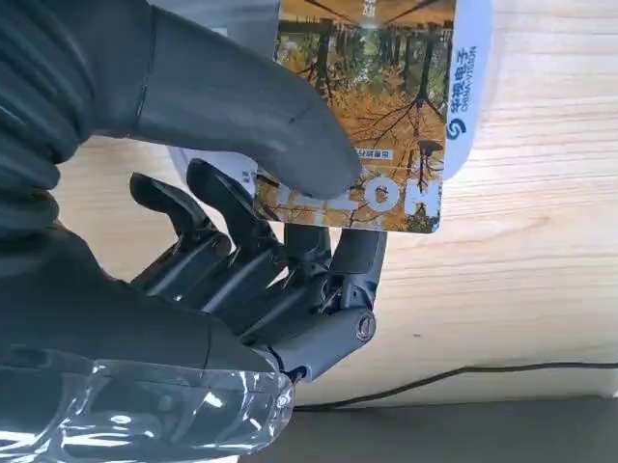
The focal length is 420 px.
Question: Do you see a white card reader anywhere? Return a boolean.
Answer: True

